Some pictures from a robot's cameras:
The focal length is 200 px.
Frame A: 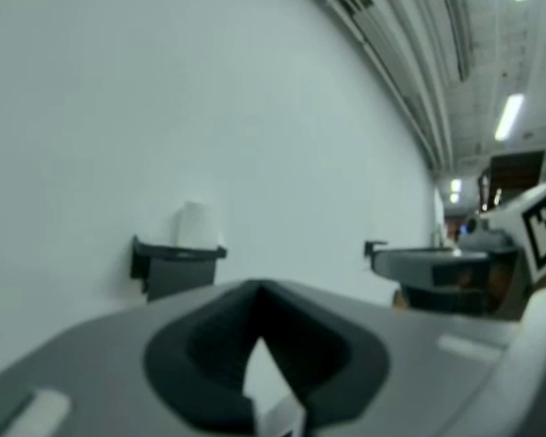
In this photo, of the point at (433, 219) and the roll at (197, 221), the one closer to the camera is the roll at (197, 221).
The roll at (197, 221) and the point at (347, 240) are 31.8 inches apart.
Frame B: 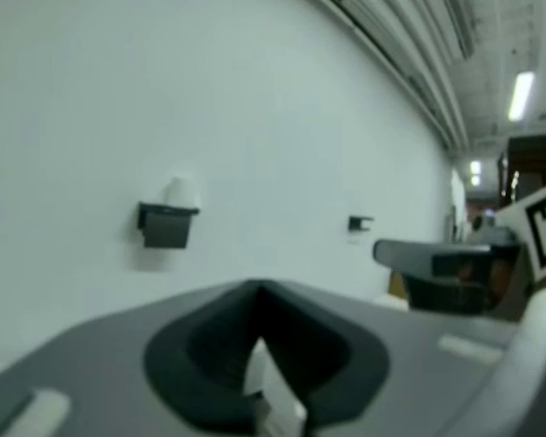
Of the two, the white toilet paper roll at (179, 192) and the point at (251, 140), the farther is the point at (251, 140).
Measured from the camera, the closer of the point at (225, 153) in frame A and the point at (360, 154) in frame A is the point at (225, 153) in frame A.
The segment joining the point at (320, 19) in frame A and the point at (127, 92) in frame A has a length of 46.5 inches.
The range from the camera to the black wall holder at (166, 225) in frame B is 21.5 inches.
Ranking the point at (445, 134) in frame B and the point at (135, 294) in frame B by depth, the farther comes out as the point at (445, 134) in frame B.
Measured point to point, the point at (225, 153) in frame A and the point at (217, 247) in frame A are 9.7 inches apart.
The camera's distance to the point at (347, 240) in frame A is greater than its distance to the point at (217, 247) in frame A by 22.5 inches.
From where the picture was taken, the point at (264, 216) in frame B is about 34.3 inches away.
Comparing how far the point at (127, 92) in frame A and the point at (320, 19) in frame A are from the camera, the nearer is the point at (127, 92) in frame A.
